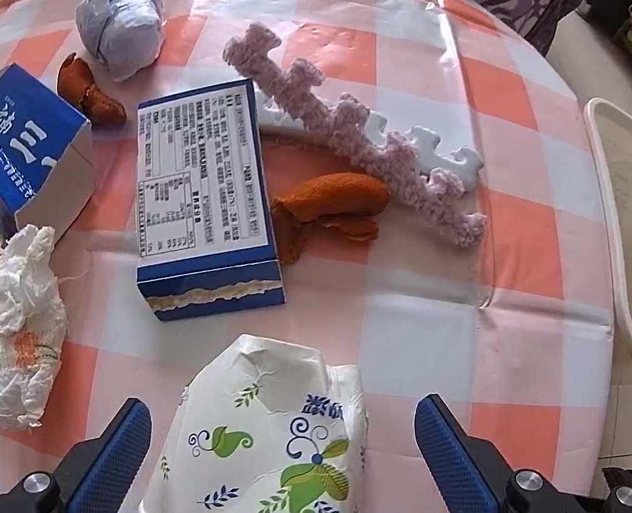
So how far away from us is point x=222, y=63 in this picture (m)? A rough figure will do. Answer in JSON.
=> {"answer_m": 0.20}
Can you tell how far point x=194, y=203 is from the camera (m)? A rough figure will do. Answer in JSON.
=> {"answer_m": 0.15}
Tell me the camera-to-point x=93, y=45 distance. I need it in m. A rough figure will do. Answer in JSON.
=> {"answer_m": 0.18}
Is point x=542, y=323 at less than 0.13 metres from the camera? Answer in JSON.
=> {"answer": false}
